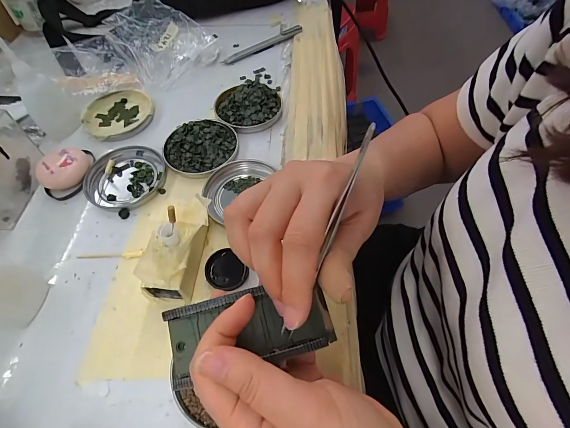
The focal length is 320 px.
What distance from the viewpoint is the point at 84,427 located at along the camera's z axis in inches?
8.44

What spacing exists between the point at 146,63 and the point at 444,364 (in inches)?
18.25

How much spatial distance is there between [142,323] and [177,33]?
0.373 meters

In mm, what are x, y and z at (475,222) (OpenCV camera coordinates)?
(135, 5, 232)

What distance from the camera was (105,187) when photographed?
319 millimetres

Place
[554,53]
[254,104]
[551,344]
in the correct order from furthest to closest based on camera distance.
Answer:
[254,104] > [554,53] > [551,344]

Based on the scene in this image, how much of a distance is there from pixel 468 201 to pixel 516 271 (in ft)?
0.201

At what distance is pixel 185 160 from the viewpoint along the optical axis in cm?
32.7

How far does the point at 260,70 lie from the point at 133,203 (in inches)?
9.67

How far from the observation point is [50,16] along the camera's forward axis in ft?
1.469

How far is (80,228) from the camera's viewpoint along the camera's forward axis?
29.5cm

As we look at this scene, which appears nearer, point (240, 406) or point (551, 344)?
point (240, 406)

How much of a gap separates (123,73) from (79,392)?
1.170 ft

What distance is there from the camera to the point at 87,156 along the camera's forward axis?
0.331m

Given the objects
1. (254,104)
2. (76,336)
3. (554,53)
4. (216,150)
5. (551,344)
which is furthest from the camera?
(254,104)

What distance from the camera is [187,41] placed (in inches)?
16.54

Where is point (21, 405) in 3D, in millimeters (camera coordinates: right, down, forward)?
(-185, 134, 222)

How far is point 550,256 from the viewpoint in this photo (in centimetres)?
18.7

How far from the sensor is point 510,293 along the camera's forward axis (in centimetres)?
19.5

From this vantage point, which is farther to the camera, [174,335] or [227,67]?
[227,67]

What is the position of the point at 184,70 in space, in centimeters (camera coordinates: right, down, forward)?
(-13.3, -18.9, 41.2)

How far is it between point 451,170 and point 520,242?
0.196 m

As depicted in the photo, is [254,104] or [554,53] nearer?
[554,53]
